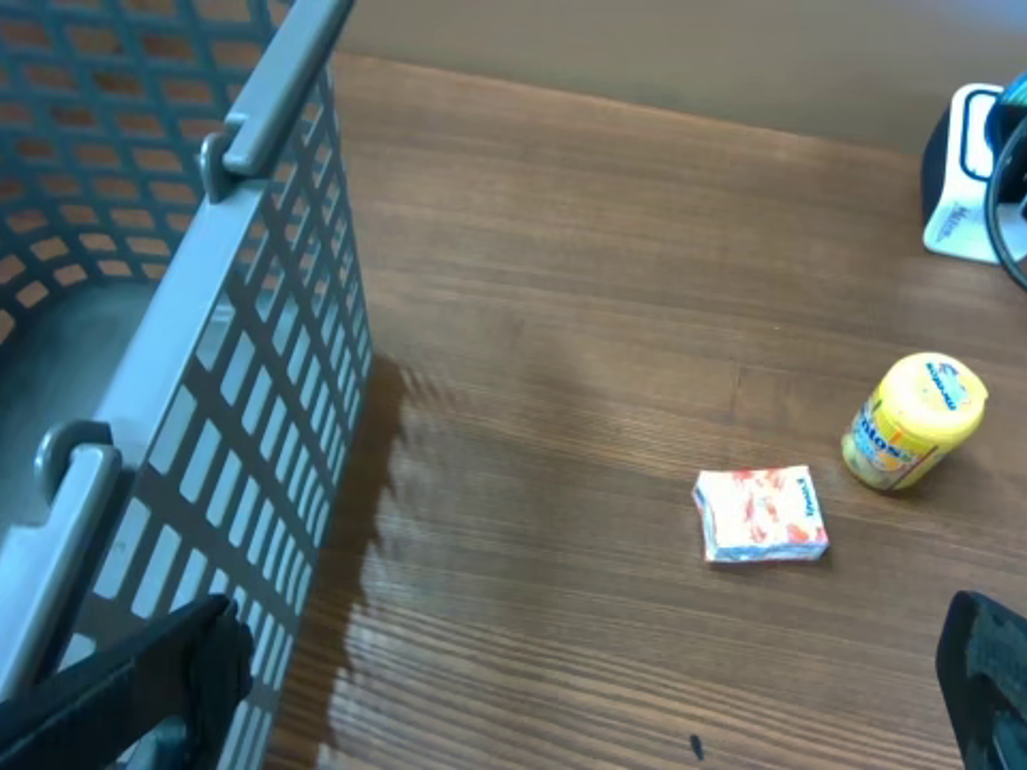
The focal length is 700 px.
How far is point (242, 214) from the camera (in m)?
0.199
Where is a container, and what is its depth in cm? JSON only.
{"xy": [144, 418], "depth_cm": 16.3}
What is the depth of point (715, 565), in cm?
43.0
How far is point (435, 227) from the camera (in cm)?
56.6
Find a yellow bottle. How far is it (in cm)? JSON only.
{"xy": [918, 418], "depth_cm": 39.5}
